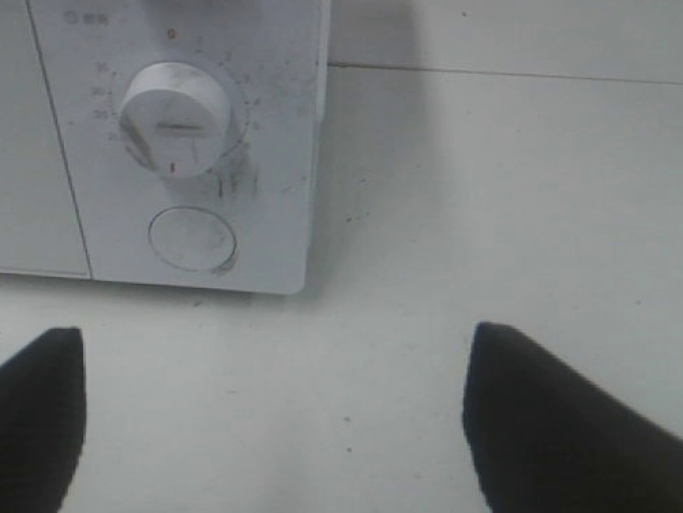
how wide would u say the round button at pixel <191, 238> is

1.4 inches.

Depth reading at the round button at pixel <191, 238>?

10.9 inches.

